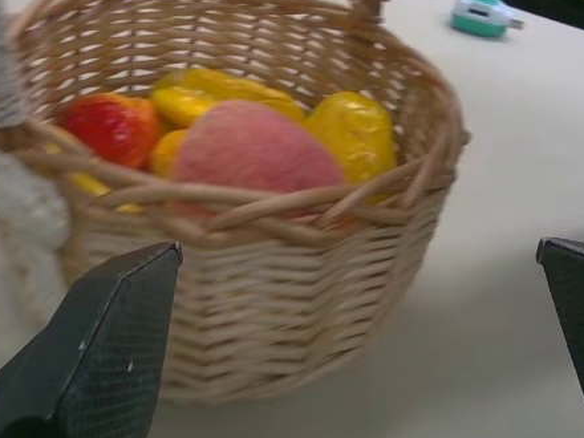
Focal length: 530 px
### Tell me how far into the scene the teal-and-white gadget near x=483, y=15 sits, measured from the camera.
0.603 meters.

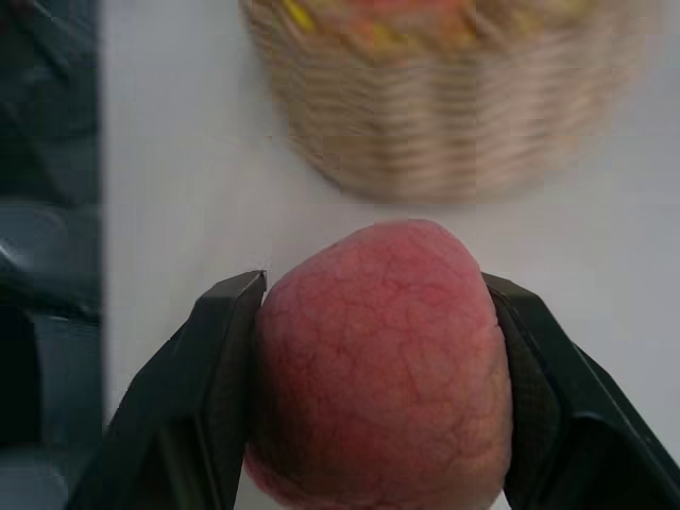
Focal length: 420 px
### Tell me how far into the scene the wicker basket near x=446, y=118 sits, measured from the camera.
0.149 meters.

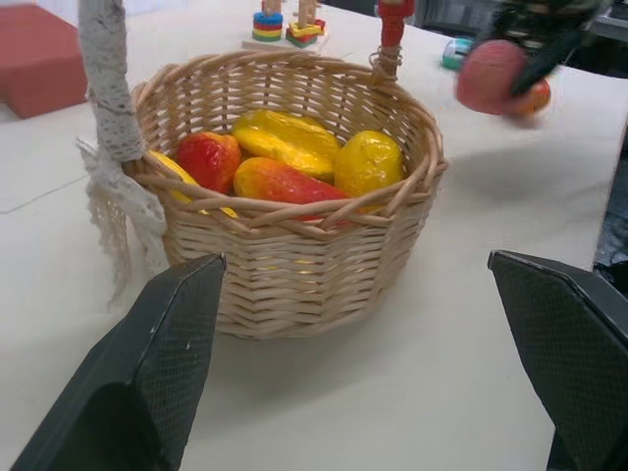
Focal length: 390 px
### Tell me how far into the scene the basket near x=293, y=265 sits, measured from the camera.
0.188 meters.

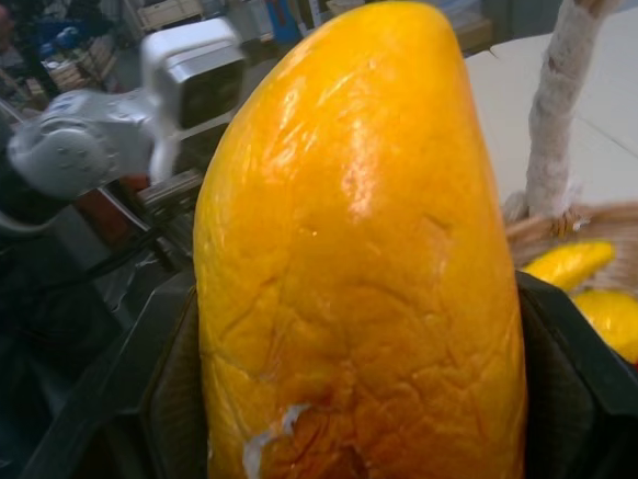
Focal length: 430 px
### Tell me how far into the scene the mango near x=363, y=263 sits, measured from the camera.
0.057 meters.

